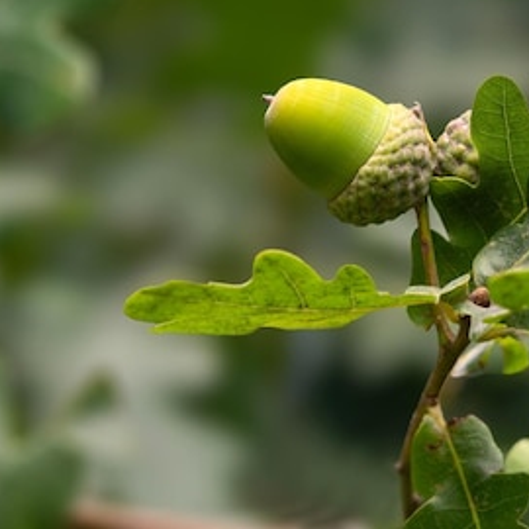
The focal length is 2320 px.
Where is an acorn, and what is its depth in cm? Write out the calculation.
Location: (351, 147)
Edge pixels: (265, 96), (426, 192)
Size in pixels = sqrt((426 - 265)**2 + (192 - 96)**2) = 187 px
True size ~ 2.8 cm
Depth = focal length * true size / size in pixels = 2320 * 2.8 / 187 = 34.7 cm
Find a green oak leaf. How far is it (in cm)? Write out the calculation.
Location: (269, 300)
Edge pixels: (124, 308), (461, 281)
Size in pixels = sqrt((461 - 124)**2 + (308 - 281)**2) = 338 px
True size ~ 4.9 cm
Depth = focal length * true size / size in pixels = 2320 * 4.9 / 338 = 33.6 cm
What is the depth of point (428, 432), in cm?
35.7
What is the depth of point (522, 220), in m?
0.353
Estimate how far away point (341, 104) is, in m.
0.346
